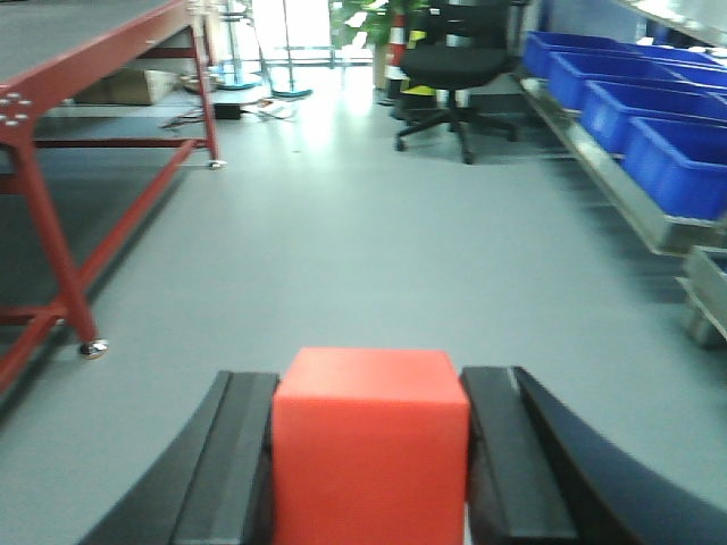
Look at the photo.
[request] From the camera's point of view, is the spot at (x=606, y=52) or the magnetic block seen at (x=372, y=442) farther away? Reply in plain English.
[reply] Of the magnetic block seen at (x=372, y=442) and the spot at (x=606, y=52), the more remote from the camera is the spot at (x=606, y=52).
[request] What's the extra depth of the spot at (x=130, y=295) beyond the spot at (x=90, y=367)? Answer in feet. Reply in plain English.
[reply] The depth of the spot at (x=130, y=295) exceeds that of the spot at (x=90, y=367) by 0.9 feet.
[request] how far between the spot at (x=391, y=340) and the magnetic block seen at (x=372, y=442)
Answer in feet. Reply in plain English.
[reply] In the real scene, the spot at (x=391, y=340) and the magnetic block seen at (x=372, y=442) are separated by 5.2 feet, point to point.
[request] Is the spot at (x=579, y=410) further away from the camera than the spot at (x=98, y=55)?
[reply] No
